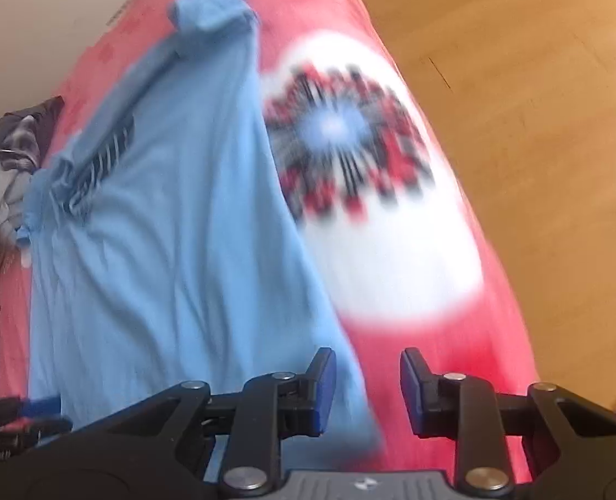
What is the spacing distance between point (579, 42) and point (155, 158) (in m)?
0.855

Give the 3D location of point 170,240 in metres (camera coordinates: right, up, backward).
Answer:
(-0.094, 0.007, -0.269)

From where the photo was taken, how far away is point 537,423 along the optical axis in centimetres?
6.8

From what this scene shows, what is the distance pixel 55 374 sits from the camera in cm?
34.6

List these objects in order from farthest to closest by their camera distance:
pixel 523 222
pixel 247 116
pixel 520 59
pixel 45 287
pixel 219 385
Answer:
pixel 520 59 → pixel 523 222 → pixel 45 287 → pixel 247 116 → pixel 219 385

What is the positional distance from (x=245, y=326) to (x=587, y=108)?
0.750m

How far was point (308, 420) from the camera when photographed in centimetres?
8.7

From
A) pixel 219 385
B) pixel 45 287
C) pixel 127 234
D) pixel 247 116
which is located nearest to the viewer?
pixel 219 385

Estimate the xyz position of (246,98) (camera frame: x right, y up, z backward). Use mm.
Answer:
(-46, 108, -278)

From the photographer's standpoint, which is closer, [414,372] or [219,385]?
[414,372]

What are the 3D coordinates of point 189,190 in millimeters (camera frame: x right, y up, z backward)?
(-82, 41, -272)

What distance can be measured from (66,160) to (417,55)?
2.639 feet

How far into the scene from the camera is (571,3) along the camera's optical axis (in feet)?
2.257

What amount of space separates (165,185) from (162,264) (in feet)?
0.217

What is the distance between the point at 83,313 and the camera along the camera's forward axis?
325mm

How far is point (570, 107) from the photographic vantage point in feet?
2.071

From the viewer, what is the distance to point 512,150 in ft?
2.225

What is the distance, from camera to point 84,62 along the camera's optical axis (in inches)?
32.31

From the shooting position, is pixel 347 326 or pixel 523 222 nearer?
pixel 347 326

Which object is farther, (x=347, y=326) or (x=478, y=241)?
(x=478, y=241)

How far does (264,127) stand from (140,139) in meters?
0.162

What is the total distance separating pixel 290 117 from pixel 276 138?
0.017 metres

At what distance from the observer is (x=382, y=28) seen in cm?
99.6
